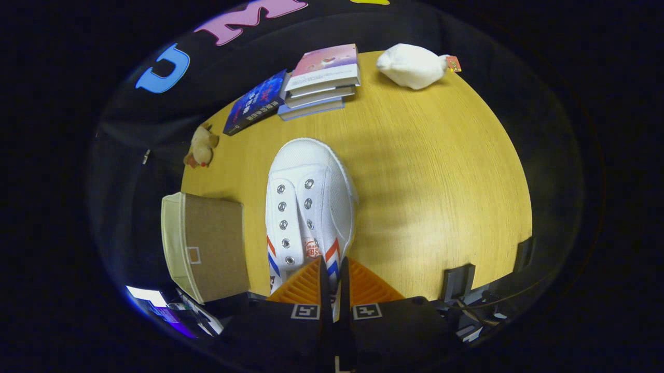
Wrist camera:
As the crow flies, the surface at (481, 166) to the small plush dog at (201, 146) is 32 in.
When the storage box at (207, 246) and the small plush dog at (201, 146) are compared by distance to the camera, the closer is the storage box.
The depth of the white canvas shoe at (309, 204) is 5 in.
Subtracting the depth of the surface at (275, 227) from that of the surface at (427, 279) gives 3 in.
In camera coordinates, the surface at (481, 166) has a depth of 9 in.
